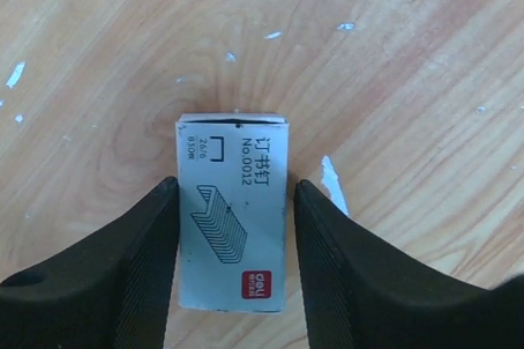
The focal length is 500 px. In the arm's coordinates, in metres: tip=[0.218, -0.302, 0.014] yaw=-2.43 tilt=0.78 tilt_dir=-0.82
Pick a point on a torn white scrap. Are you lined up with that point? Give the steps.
Torn white scrap: pixel (329, 178)
Going straight down, the gripper lands at: (236, 188)
Error right in the image ≈ 0.029 m
Error up in the image ≈ 0.003 m
Image right, in the arm's axes = (cos(yaw), sin(yaw)) = (cos(-2.43), sin(-2.43)) = (-0.757, -0.653)
Image up, in the arm's axes = (-sin(yaw), cos(yaw)) = (0.653, -0.757)
Move = error right × image right + error up × image up = 0.029 × (-0.757, -0.653) + 0.003 × (0.653, -0.757) = (-0.020, -0.021) m
Goal = tip + move = (0.218, -0.302) + (-0.020, -0.021) = (0.198, -0.323) m
Length of the move = √((-0.020)² + (-0.021)²) = 0.029 m
Lined up (within 0.02 m)? 0.029 ≥ 0.02, so no
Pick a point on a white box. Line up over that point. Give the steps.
White box: pixel (231, 145)
Going straight down, the gripper lands at: (236, 188)
Error right in the image ≈ 0.000 m
Error up in the image ≈ 0.015 m
Image right, in the arm's axes = (cos(yaw), sin(yaw)) = (cos(-2.43), sin(-2.43)) = (-0.757, -0.653)
Image up, in the arm's axes = (-sin(yaw), cos(yaw)) = (0.653, -0.757)
Move = error right × image right + error up × image up = 0.000 × (-0.757, -0.653) + 0.015 × (0.653, -0.757) = (0.010, -0.011) m
Goal = tip + move = (0.218, -0.302) + (0.010, -0.011) = (0.228, -0.313) m
Length of the move = √(0.010² + (-0.011)²) = 0.015 m
Lined up before the move (within 0.02 m)? 0.015 < 0.02, so yes
